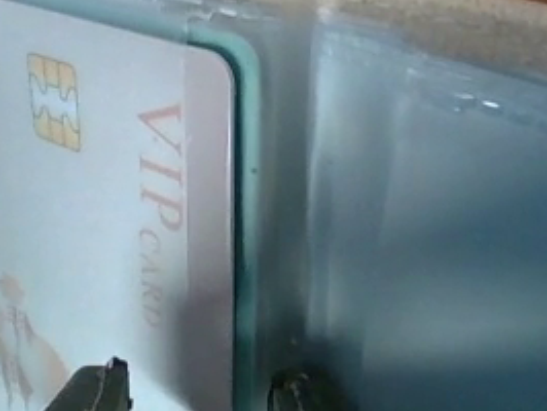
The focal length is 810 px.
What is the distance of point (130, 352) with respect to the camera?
0.344ft

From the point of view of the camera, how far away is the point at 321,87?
3.03 inches

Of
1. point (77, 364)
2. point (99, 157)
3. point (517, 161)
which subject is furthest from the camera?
point (77, 364)

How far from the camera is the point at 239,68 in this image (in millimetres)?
77

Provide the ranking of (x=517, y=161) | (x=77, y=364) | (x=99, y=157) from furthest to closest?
(x=77, y=364)
(x=99, y=157)
(x=517, y=161)

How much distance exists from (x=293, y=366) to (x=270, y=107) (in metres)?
0.03

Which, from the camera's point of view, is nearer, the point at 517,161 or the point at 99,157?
the point at 517,161

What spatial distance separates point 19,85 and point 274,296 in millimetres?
41

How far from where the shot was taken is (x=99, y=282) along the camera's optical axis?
4.06 inches

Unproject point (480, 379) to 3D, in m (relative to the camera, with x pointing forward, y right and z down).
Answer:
(0.080, 0.019, 0.016)

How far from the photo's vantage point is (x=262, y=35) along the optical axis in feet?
0.25

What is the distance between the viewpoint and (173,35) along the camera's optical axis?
80 millimetres

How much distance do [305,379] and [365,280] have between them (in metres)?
0.01

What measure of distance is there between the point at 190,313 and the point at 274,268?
0.01m

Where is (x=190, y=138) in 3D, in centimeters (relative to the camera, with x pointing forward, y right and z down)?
(8.3, -0.9, -0.7)

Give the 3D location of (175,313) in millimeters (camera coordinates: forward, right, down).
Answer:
(96, -12, 12)

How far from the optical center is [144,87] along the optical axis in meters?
0.08

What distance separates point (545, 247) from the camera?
7.1 cm

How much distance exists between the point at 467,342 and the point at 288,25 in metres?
0.03

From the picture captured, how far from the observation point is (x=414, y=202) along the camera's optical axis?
76mm

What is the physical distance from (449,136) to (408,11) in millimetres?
12
